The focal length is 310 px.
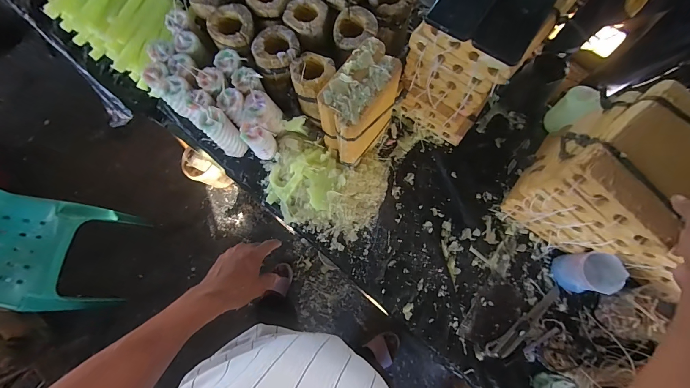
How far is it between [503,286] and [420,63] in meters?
0.483

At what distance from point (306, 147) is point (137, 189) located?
1345 mm

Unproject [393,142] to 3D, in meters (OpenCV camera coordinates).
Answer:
(0.115, -0.123, 0.744)

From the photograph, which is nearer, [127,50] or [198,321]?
[198,321]

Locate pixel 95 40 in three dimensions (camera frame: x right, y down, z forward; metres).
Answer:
(-0.582, -0.357, 0.728)

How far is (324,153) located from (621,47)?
1.876m

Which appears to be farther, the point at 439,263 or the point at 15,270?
the point at 15,270

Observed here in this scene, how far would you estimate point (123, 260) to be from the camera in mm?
1352

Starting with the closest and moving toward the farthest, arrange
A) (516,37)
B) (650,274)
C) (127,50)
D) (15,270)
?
1. (516,37)
2. (650,274)
3. (127,50)
4. (15,270)

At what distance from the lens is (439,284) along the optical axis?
0.654 meters

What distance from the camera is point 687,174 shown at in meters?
0.445

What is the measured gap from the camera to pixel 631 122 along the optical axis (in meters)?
0.456

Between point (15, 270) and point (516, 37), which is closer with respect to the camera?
point (516, 37)

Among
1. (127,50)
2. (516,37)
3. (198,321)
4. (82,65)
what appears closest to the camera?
(198,321)

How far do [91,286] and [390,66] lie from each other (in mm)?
1444

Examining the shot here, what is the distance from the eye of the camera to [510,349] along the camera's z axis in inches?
23.96

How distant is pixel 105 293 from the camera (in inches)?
52.62

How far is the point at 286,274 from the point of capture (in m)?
1.429

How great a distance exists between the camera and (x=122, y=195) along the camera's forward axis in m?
1.622

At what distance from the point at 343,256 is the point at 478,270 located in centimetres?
29.0

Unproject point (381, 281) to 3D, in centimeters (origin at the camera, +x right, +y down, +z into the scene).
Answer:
(7.6, 18.5, 66.0)

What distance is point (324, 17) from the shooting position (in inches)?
25.65

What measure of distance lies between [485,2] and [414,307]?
1.840ft
